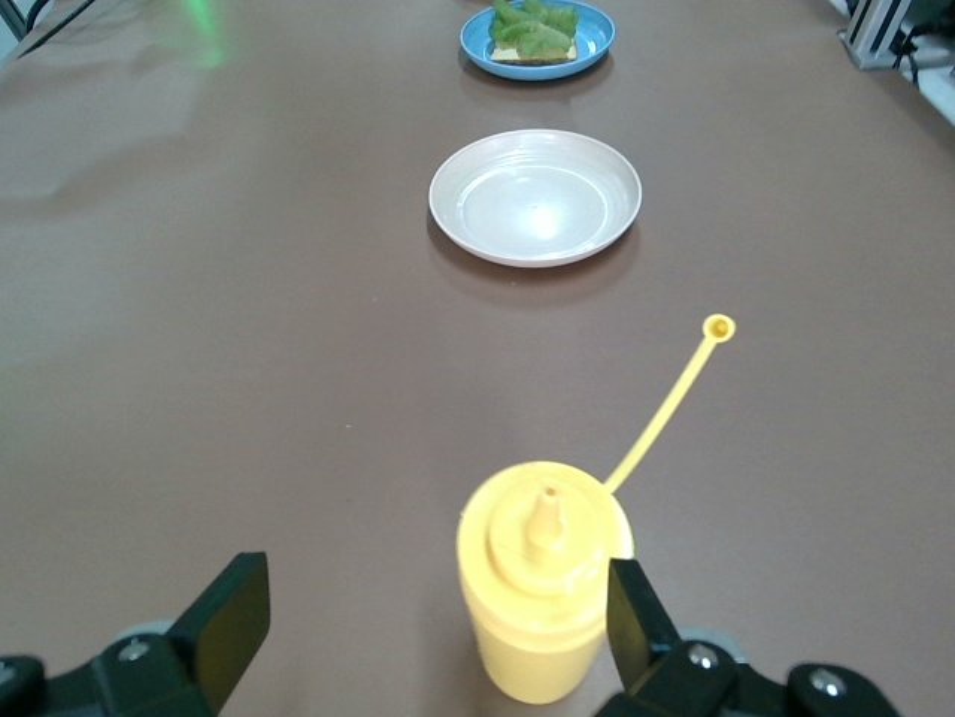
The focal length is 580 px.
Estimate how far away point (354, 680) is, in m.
0.323
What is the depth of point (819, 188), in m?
0.554
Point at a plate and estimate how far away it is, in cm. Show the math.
Location: (525, 197)
Edges: (429, 197), (640, 197)
Size in pixels = 640 - 429 = 211 px
Real size ≈ 19.8 cm
Depth = focal length * real size / size in pixels = 580 * 19.8 / 211 = 54.4 cm
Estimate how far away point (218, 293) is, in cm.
51.8
